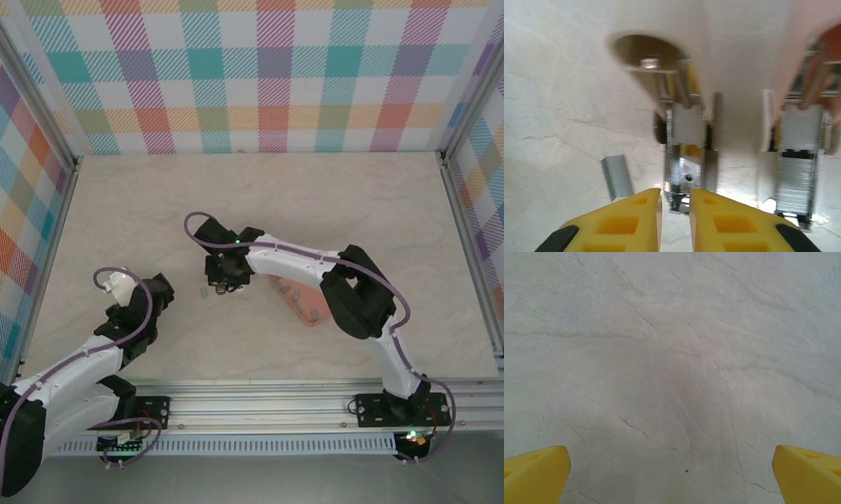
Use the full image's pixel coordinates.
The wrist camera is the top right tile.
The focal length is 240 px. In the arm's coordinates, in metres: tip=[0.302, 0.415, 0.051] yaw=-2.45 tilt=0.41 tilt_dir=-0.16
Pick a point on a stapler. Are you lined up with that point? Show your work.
Stapler: pixel (689, 147)
Going straight down, the gripper lands at: (685, 180)
Gap right in the picture ~ 0.002 m
Gap up in the picture ~ 0.017 m
Picture right, in the arm's axes = (cos(yaw), sin(yaw)) = (cos(-2.45), sin(-2.45)) = (-0.770, -0.638)
Picture up, in the arm's axes = (-sin(yaw), cos(yaw)) = (0.638, -0.770)
Move = gap right * picture right + gap up * picture up = 0.002 * (-0.770, -0.638) + 0.017 * (0.638, -0.770) = (0.009, -0.014) m
Target = tip + move = (0.302, 0.415) + (0.009, -0.014) = (0.311, 0.401) m
Length of the move = sqrt(0.009**2 + (-0.014)**2) = 0.017 m
Lined up (within 0.02 m)? 0.017 < 0.02, so yes
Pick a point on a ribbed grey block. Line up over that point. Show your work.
Ribbed grey block: pixel (796, 177)
Going straight down, the gripper lands at: (685, 180)
Gap right in the picture ~ 0.046 m
Gap up in the picture ~ 0.007 m
Picture right, in the arm's axes = (cos(yaw), sin(yaw)) = (cos(-2.45), sin(-2.45)) = (-0.770, -0.638)
Picture up, in the arm's axes = (-sin(yaw), cos(yaw)) = (0.638, -0.770)
Move = gap right * picture right + gap up * picture up = 0.046 * (-0.770, -0.638) + 0.007 * (0.638, -0.770) = (-0.031, -0.035) m
Target = tip + move = (0.302, 0.415) + (-0.031, -0.035) = (0.271, 0.380) m
Length of the move = sqrt((-0.031)**2 + (-0.035)**2) = 0.047 m
Lined up to begin with (within 0.02 m)? 0.047 >= 0.02, so no
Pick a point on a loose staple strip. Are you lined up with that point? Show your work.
Loose staple strip: pixel (616, 177)
Going straight down, the gripper lands at: (685, 180)
Gap right in the picture ~ -0.047 m
Gap up in the picture ~ -0.011 m
Picture right, in the arm's axes = (cos(yaw), sin(yaw)) = (cos(-2.45), sin(-2.45)) = (-0.770, -0.638)
Picture up, in the arm's axes = (-sin(yaw), cos(yaw)) = (0.638, -0.770)
Move = gap right * picture right + gap up * picture up = -0.047 * (-0.770, -0.638) + (-0.011) * (0.638, -0.770) = (0.029, 0.038) m
Target = tip + move = (0.302, 0.415) + (0.029, 0.038) = (0.331, 0.453) m
Length of the move = sqrt(0.029**2 + 0.038**2) = 0.048 m
Lined up (within 0.02 m)? 0.048 >= 0.02, so no
